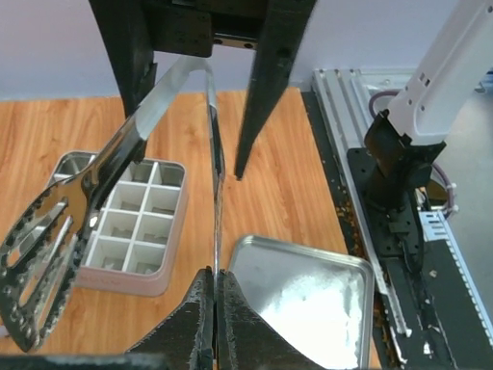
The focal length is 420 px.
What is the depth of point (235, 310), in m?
0.102
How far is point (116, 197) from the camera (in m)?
0.563
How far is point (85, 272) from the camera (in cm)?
49.8
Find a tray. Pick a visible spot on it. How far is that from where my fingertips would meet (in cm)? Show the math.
Where the fingertips would meet: pixel (215, 278), depth: about 14.9 cm
Tray: pixel (128, 261), depth: about 49.7 cm
Forward = object depth - fingertip depth = 49.7 - 14.9 = 34.8 cm
Right of the fingertips: about -10.7 cm
Down from the fingertips: about 2.1 cm
Distance = sqrt(forward^2 + right^2 + down^2) = sqrt(34.8^2 + (-10.7)^2 + 2.1^2) = 36.5 cm
